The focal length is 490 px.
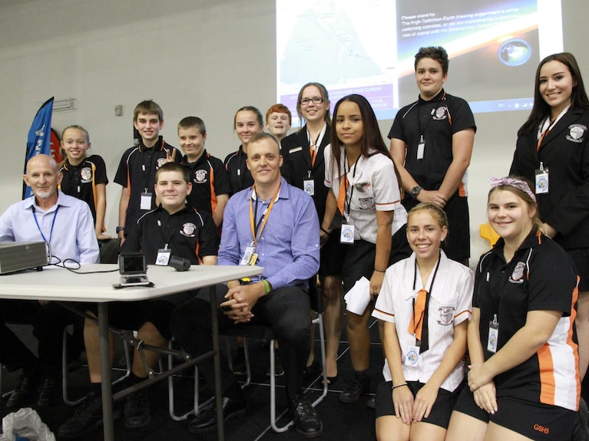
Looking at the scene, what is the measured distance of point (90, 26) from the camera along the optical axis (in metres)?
5.68

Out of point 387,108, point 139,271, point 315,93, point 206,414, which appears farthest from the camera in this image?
point 387,108

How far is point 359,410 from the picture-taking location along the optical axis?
2.18 m

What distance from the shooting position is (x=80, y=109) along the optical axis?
576 cm

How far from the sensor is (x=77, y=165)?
357cm

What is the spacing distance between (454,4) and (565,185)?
2811mm

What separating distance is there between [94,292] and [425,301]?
107cm

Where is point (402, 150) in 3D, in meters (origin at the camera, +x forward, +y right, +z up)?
(2.47, 0.54, 0.35)

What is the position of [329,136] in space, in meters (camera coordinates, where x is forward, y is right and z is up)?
(2.63, 0.18, 0.45)

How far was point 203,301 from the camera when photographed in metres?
2.02

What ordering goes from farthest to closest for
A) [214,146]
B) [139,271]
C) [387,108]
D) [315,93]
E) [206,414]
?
[214,146], [387,108], [315,93], [206,414], [139,271]

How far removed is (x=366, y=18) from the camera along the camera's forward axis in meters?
4.41

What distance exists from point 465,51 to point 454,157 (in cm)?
231

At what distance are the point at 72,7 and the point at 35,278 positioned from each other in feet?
17.3

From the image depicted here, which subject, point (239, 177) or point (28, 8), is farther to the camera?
point (28, 8)

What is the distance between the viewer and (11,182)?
20.3 ft

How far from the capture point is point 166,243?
2.31 metres

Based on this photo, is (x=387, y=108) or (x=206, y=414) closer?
(x=206, y=414)

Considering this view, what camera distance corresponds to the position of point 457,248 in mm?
2305

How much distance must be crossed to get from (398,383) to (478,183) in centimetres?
305

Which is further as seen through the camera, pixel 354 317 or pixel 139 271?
pixel 354 317

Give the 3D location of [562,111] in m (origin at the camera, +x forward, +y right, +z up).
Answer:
(1.98, 1.08, 0.44)

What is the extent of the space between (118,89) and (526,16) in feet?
13.7
